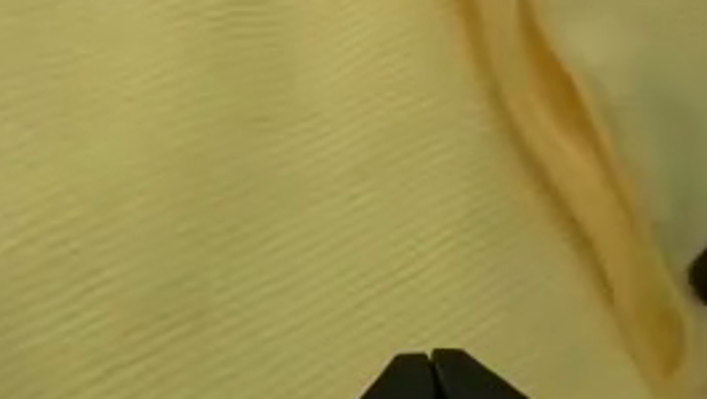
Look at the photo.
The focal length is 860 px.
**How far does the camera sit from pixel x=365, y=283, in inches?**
Around 5.6 in.

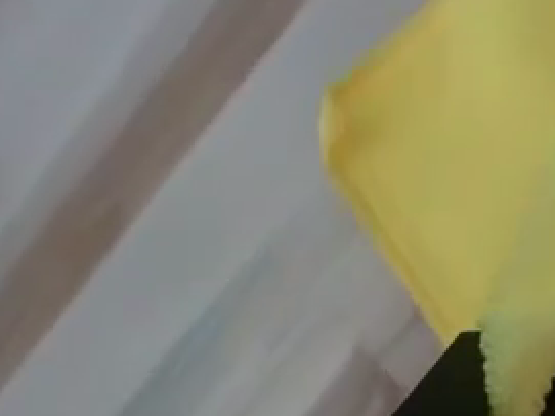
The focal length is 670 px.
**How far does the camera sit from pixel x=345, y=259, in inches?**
Around 8.2 in.

